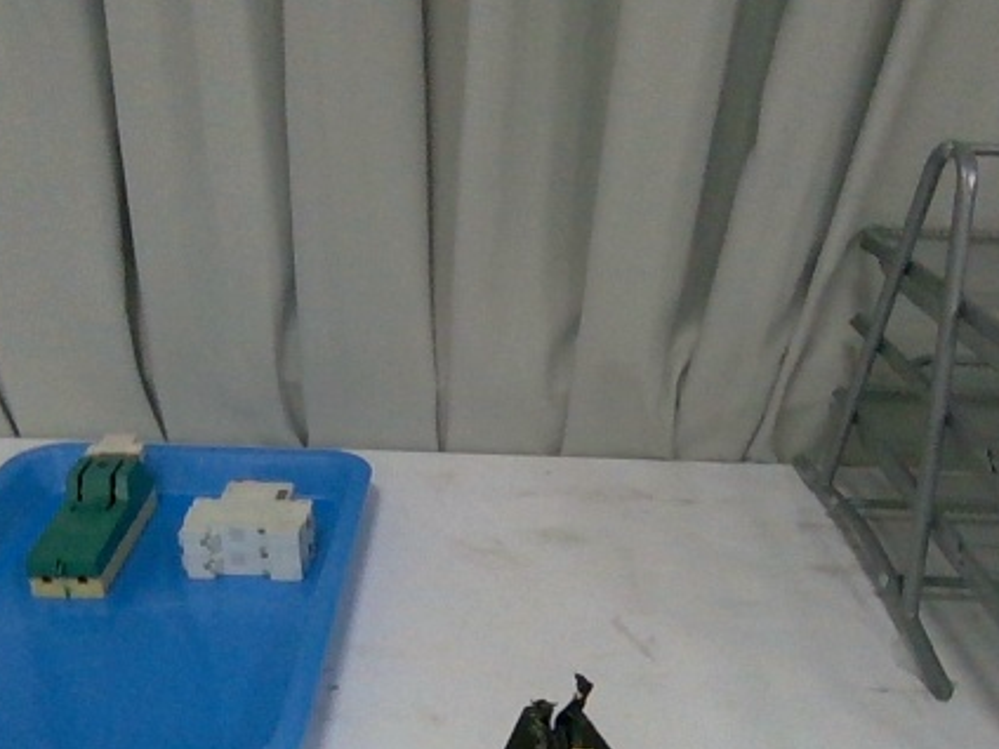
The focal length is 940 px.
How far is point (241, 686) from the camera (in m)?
0.506
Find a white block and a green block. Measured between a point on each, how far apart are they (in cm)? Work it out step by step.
White block: at (248, 533), depth ~ 58.2 cm
Green block: at (95, 531), depth ~ 59.2 cm
Gap across the image ~ 9.9 cm
Depth gap = 59.2 - 58.2 = 1.0 cm
Total distance = sqrt(gap across the image**2 + depth gap**2) = sqrt(9.9**2 + 1.0**2) = 10.0 cm
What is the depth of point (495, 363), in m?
0.694
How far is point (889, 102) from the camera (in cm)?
57.6
